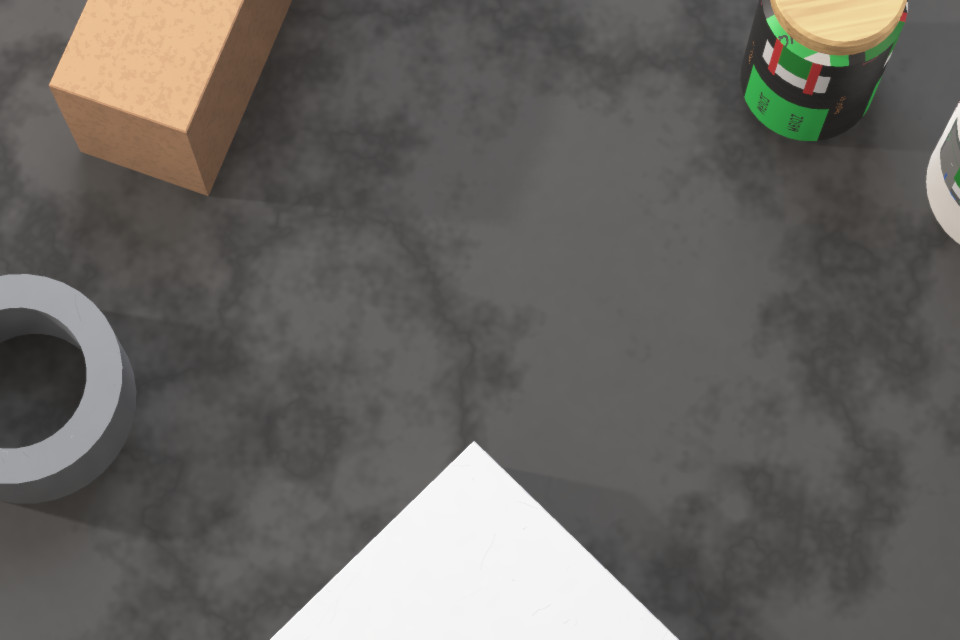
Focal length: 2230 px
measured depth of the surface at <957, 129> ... 115.2 cm
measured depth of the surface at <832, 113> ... 119.9 cm
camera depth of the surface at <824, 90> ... 116.7 cm
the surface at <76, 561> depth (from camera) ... 117.5 cm
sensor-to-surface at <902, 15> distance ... 114.3 cm
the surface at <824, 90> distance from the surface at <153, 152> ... 35.8 cm
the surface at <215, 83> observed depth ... 116.7 cm
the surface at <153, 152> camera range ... 119.5 cm
